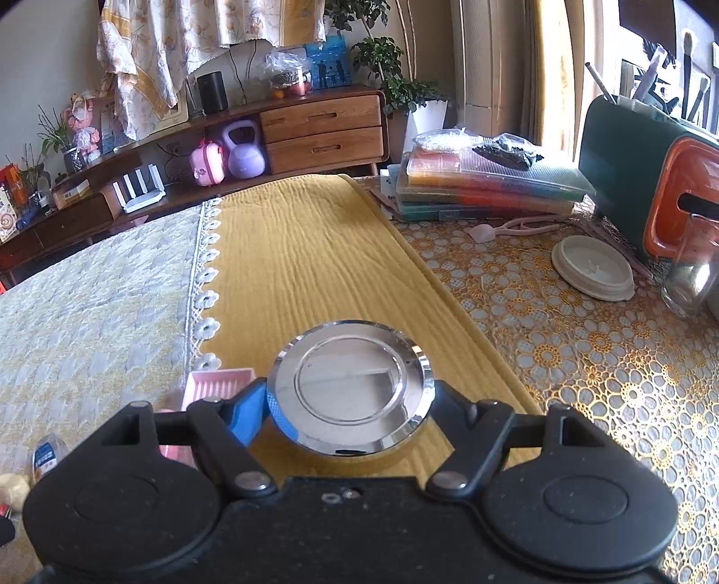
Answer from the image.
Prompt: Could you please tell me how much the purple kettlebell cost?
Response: Sorry, the photo can't show its price.

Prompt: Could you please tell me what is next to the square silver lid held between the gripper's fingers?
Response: The silver lid is actually round.

Prompt: Which one is deeper in the image, the white lid @ [593, 267] or the pink ridged tray @ [216, 382]?
Response: I think the white lid.

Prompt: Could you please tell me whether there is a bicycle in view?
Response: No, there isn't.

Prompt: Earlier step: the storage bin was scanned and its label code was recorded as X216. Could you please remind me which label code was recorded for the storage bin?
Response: The recorded label code for the storage bin was X216.

